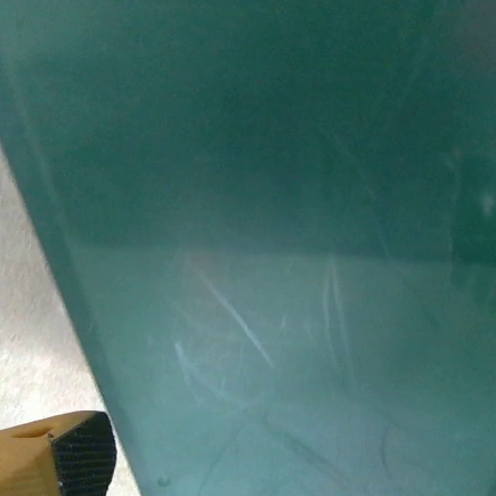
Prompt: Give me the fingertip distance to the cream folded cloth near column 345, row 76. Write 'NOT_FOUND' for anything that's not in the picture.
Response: NOT_FOUND

Prompt: Can you see the green board? True or false?
Response: True.

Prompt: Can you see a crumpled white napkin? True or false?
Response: False.

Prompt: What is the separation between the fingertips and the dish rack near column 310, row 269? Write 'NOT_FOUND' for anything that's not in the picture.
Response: NOT_FOUND

